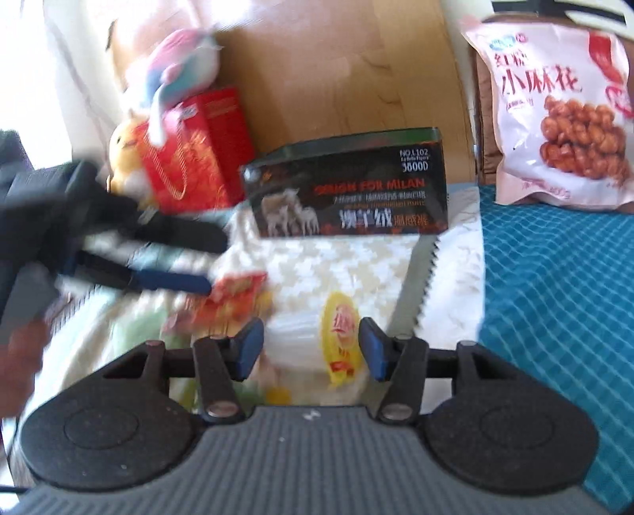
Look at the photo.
Input: Say which is more distant from the camera: the point at (x=348, y=267) or the point at (x=225, y=179).
Output: The point at (x=225, y=179).
Input: Say which is more distant from the camera: the point at (x=443, y=95) or the point at (x=402, y=187).
Output: The point at (x=443, y=95).
Input: Estimate the camera's range to the point at (x=350, y=218). Use m. Round it.
Output: 0.27m.
Input: What depth does the camera see the point at (x=464, y=52) at (m)? Round it.
Output: 0.27m.
Input: Measure the point at (x=348, y=267) to the point at (x=465, y=82), straight line. Use m. Round it.
Output: 0.30m.
